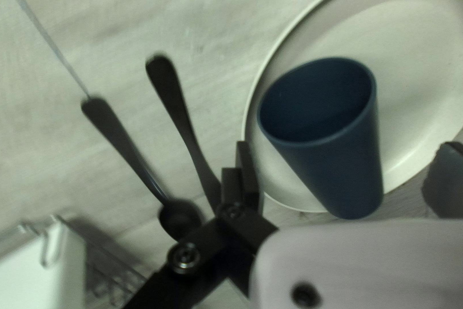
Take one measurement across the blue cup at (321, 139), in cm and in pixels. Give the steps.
Real span: about 7.8 cm
Opposite edges: (271, 143), (377, 135)
Apparent span = sqrt((377 - 271)^2 + (143 - 135)^2) = 106 px
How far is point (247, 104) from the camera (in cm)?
25.1
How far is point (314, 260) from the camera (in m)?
0.075
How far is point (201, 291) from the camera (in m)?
0.100
